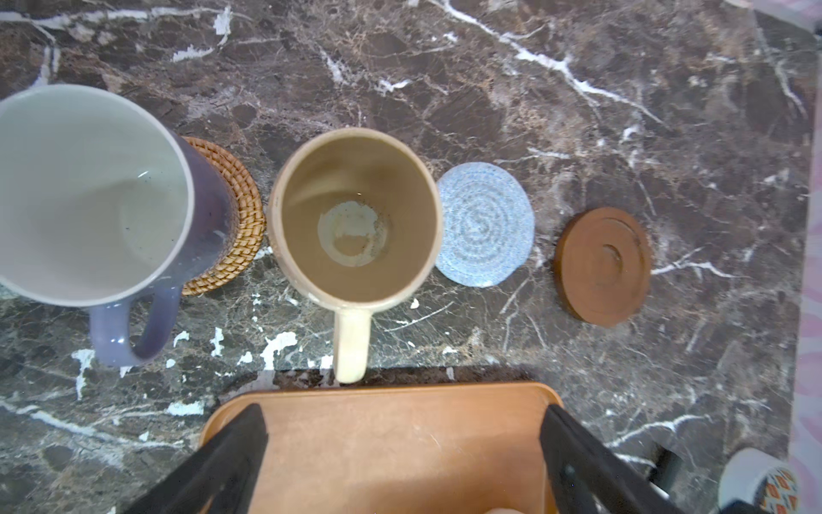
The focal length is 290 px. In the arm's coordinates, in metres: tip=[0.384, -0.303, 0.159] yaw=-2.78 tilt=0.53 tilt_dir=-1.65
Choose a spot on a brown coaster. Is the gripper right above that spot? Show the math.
Brown coaster: pixel (603, 250)
Going straight down, the gripper lands at: (368, 356)
Offset right in the image ≈ 0.246 m
Offset up in the image ≈ 0.057 m
Image right, in the arm's axes = (cos(yaw), sin(yaw)) = (cos(-2.78), sin(-2.78)) = (-0.935, -0.354)
Image up, in the arm's axes = (-sin(yaw), cos(yaw)) = (0.354, -0.935)
Move = offset right · image right + offset up · image up = 0.246 · (-0.935, -0.354) + 0.057 · (0.354, -0.935) = (-0.210, -0.140) m
Target = tip + move = (0.384, -0.303) + (-0.210, -0.140) = (0.174, -0.443) m
Distance to move = √((-0.210)² + (-0.140)²) = 0.252 m
Lined up (within 0.02 m)? 0.252 ≥ 0.02, so no
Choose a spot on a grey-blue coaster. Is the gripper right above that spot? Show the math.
Grey-blue coaster: pixel (486, 206)
Going straight down, the gripper lands at: (368, 356)
Offset right in the image ≈ 0.117 m
Offset up in the image ≈ 0.094 m
Image right, in the arm's axes = (cos(yaw), sin(yaw)) = (cos(-2.78), sin(-2.78)) = (-0.935, -0.354)
Image up, in the arm's axes = (-sin(yaw), cos(yaw)) = (0.354, -0.935)
Move = offset right · image right + offset up · image up = 0.117 · (-0.935, -0.354) + 0.094 · (0.354, -0.935) = (-0.076, -0.129) m
Target = tip + move = (0.384, -0.303) + (-0.076, -0.129) = (0.308, -0.432) m
Distance to move = √((-0.076)² + (-0.129)²) = 0.150 m
Lined up (within 0.02 m)? 0.150 ≥ 0.02, so no
